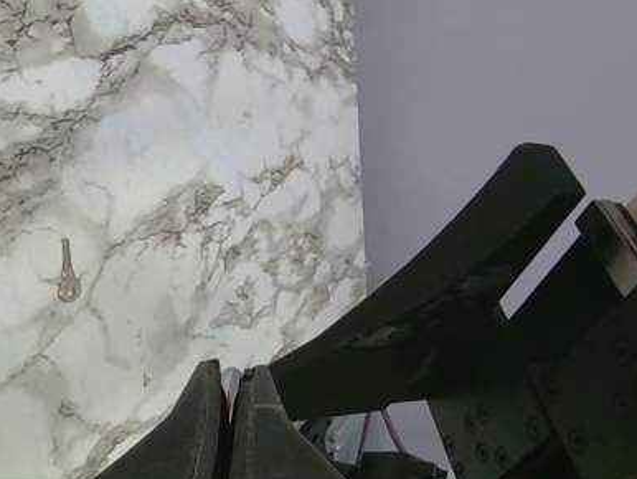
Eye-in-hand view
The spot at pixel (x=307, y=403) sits 7.9 inches from the camera.
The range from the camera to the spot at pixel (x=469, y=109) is 28.8 inches.
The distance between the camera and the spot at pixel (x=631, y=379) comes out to 6.0 inches.
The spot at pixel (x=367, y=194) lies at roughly 31.4 inches from the camera.
